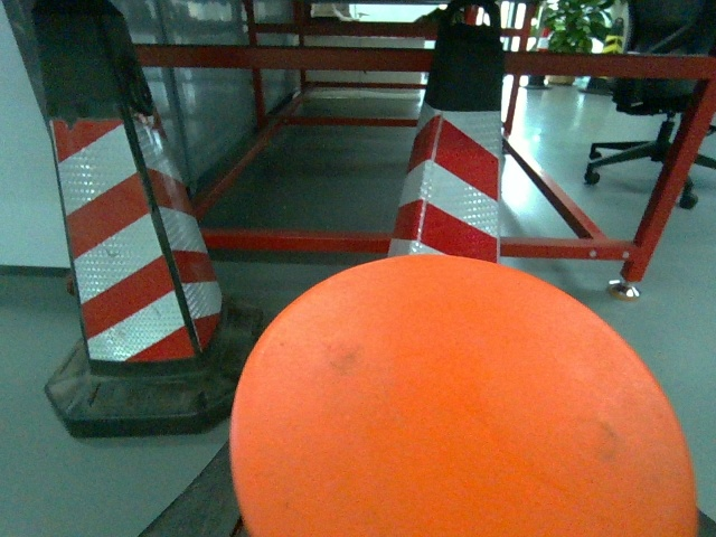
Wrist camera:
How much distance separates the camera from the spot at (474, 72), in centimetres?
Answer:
64.4 cm.
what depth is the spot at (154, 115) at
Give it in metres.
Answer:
0.694 m or so.
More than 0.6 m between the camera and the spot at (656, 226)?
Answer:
yes
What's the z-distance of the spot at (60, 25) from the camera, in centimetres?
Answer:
I'd estimate 57.2 cm.
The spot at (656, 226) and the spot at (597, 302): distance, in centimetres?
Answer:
Around 22.6 cm.
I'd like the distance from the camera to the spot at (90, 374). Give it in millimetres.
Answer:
About 795 mm from the camera.
